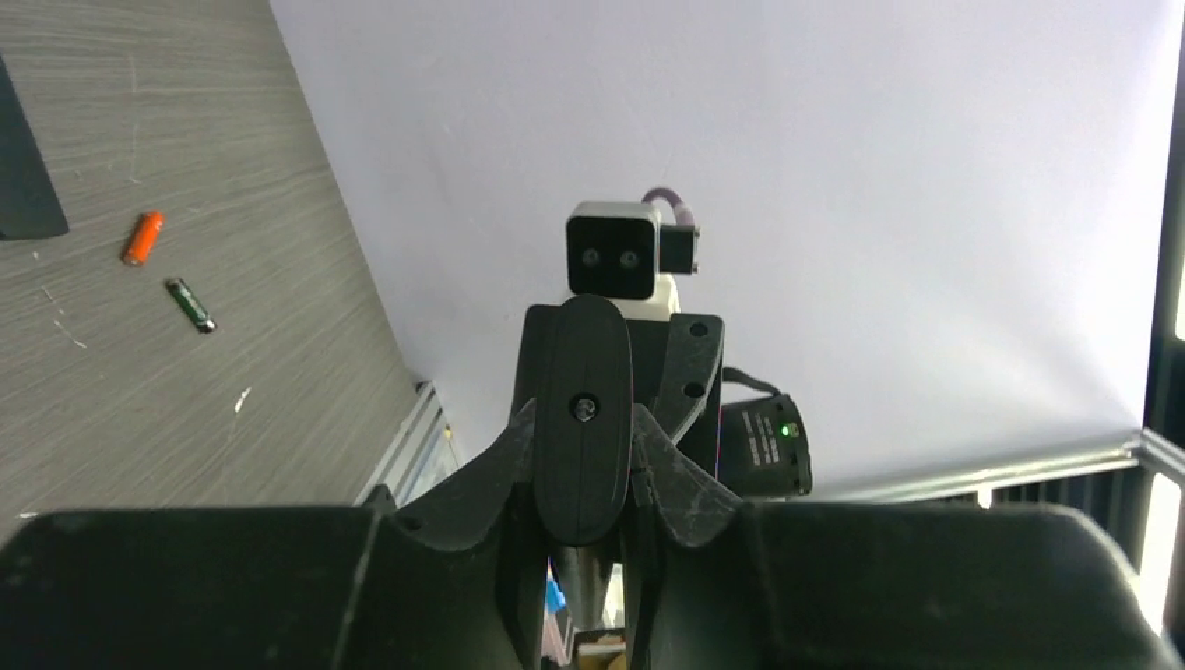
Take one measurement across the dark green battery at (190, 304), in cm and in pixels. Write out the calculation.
Real size ~ 4.3 cm
Edges: (171, 279), (210, 331)
Size in the image = sqrt((210 - 171)**2 + (331 - 279)**2) = 65 px
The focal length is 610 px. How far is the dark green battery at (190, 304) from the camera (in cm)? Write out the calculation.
Distance from the camera = focal length * real size / size in the image = 610 * 4.3 / 65 = 40.4 cm
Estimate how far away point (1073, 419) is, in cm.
80.8
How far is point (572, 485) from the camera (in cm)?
9.3
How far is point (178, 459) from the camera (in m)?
0.387
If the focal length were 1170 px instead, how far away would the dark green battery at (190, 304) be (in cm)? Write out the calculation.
Distance from the camera = focal length * real size / size in the image = 1170 * 4.3 / 65 = 77.4 cm
